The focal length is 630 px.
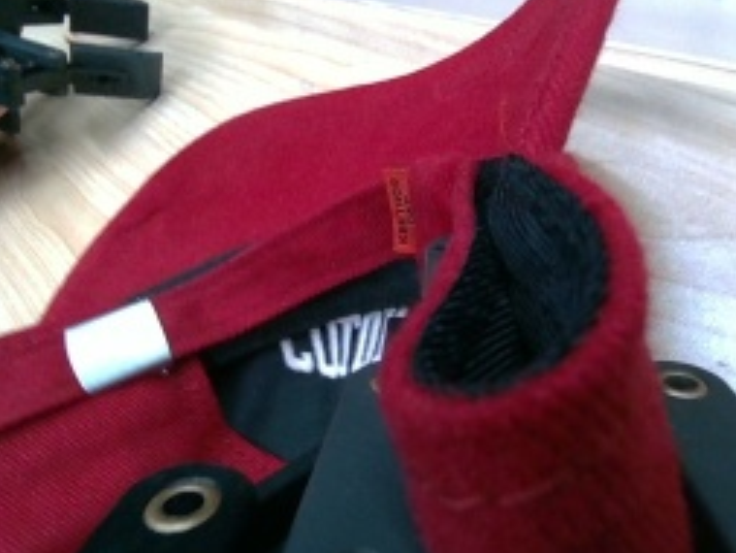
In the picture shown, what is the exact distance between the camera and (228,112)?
30.0cm

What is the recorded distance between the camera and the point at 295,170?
227 millimetres

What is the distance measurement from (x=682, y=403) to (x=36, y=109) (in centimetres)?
41.0

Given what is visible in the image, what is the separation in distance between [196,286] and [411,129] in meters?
0.09

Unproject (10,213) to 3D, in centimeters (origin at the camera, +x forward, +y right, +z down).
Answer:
(33.4, -17.6, -3.2)

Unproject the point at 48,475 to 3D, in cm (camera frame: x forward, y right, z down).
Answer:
(17.7, -8.3, 5.3)

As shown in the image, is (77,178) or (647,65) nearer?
(647,65)

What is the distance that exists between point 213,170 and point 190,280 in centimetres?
7.6

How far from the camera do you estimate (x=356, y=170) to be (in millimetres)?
212

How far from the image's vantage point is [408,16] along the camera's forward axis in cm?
28.1

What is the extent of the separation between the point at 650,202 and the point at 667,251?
0.060 ft

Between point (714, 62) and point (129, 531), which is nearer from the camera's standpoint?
point (129, 531)

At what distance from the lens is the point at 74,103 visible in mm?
375

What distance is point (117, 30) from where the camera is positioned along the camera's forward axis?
14.50 inches

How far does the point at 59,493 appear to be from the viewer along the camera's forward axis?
6.89 inches

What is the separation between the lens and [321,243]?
6.71 inches

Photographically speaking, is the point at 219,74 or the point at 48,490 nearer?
the point at 48,490

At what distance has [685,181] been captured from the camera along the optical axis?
174mm

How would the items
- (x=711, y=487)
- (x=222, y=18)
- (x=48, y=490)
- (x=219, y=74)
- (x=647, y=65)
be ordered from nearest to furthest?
1. (x=711, y=487)
2. (x=48, y=490)
3. (x=647, y=65)
4. (x=219, y=74)
5. (x=222, y=18)

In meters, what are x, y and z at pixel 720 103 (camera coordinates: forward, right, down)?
(0.183, 0.110, -0.054)

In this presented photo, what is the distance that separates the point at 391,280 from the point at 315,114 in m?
0.09

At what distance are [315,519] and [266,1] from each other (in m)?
0.34

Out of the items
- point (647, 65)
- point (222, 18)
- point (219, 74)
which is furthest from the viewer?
point (222, 18)
